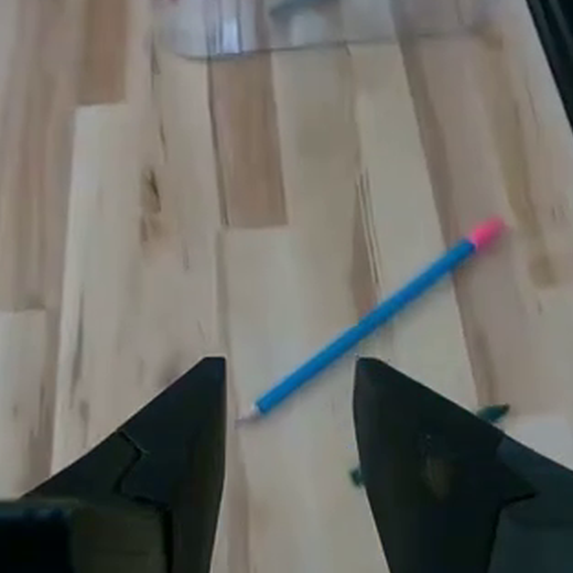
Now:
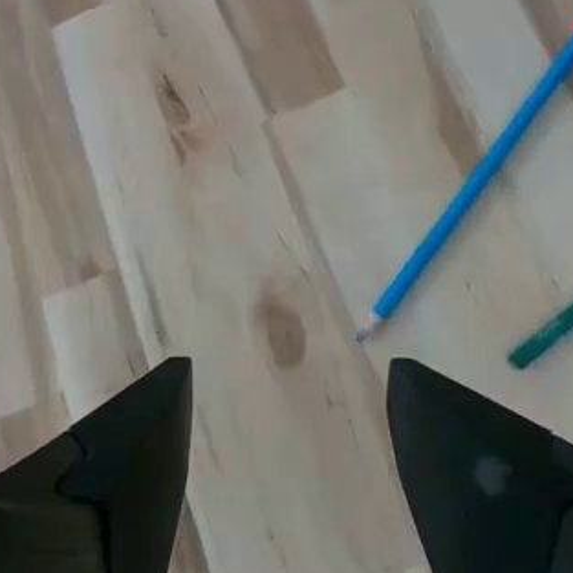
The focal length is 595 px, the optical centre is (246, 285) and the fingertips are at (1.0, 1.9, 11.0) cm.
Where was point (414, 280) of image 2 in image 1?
[294, 388]
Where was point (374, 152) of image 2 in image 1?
[294, 281]
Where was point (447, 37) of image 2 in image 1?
[374, 213]
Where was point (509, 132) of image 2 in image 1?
[400, 296]
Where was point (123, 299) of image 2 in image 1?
[56, 336]
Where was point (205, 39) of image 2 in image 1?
[194, 155]
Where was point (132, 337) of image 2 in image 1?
[51, 371]
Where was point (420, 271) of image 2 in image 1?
[301, 383]
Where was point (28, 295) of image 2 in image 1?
out of view
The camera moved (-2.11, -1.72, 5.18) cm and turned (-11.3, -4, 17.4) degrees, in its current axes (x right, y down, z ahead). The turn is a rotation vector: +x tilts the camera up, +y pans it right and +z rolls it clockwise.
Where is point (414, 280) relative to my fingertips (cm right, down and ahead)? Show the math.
Same point in image 1: (294, 388)
Lens distortion: small
Without the rotation = (294, 388) rotated by (11.3, 4, -17.4) degrees = (346, 247)
Disparity in x = 346 − 414 = -68 px
Pixels from centre = 346 − 246 = 100 px
Depth = (focal length × move right − pixels from centre × move ahead) ÷ disparity = (595 × (-2.11) − 100 × 5.18) ÷ (-68) = (-1255.45 − 518) ÷ (-68) = -1773.45 ÷ (-68) = 26.1 cm
Right of the camera = (x − centre x) × depth ÷ focal length = (414 − 246) × 26.1 ÷ 595 = 7.4 cm
Down from the camera = (y − centre y) × depth ÷ focal length = (280 − 285) × 26.1 ÷ 595 = -0.2 cm
From the fingertips = (right, down, depth) − fingertips = (7.4, -0.2, 26.1) − (1.0, 1.9, 11.0) = (6.4, -2.1, 15.1) cm
Is that point where the fingertips would close? no
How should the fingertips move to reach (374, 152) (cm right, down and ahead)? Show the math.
Same point in image 1: (294, 281)
Lens distortion: small
Without the rotation = (294, 281) rotated by (11.3, 4, -17.4) degrees = (316, 142)
Disparity in x = 316 − 374 = -58 px
Pixels from centre = 316 − 246 = 70 px
Depth = (focal length × move right − pixels from centre × move ahead) ÷ disparity = (595 × (-2.11) − 70 × 5.18) ÷ (-58) = (-1255.45 − 362.6) ÷ (-58) = -1618.05 ÷ (-58) = 27.9 cm
Right of the camera = (x − centre x) × depth ÷ focal length = (374 − 246) × 27.9 ÷ 595 = 6.0 cm
Down from the camera = (y − centre y) × depth ÷ focal length = (152 − 285) × 27.9 ÷ 595 = -6.2 cm
From the fingertips = (right, down, depth) − fingertips = (6.0, -6.2, 27.9) − (1.0, 1.9, 11.0) = (5.0, -8.1, 16.9) cm
Is that point where the fingertips would close? no
